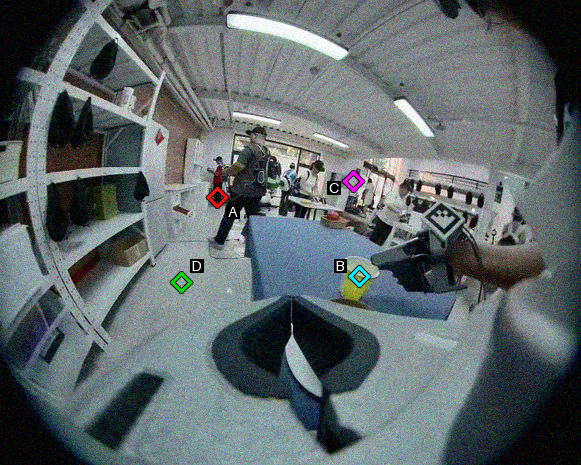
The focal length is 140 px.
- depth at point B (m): 0.2
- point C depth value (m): 5.4
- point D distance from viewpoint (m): 1.1
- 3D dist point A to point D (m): 3.3
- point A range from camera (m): 3.8
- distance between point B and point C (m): 6.2
